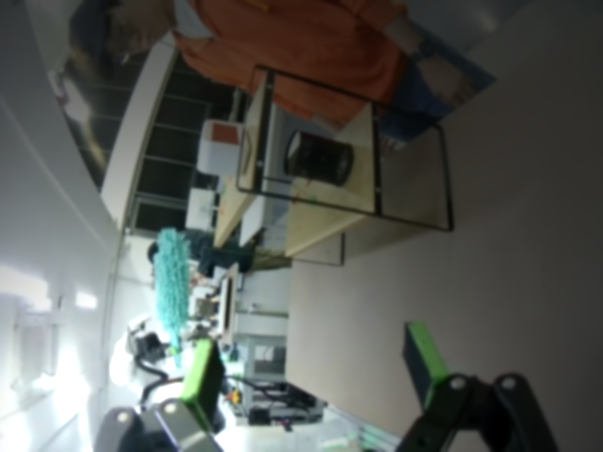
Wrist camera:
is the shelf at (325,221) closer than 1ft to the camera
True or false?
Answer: False
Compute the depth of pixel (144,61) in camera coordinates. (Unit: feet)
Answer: 17.5ft
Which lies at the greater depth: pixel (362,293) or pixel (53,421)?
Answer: Pixel (53,421)
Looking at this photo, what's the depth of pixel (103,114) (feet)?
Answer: 16.3ft
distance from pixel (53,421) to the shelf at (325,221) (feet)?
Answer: 12.2ft
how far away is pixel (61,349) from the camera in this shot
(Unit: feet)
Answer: 9.4ft
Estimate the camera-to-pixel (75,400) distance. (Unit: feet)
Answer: 10.4ft
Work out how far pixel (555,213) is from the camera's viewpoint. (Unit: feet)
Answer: 1.1ft
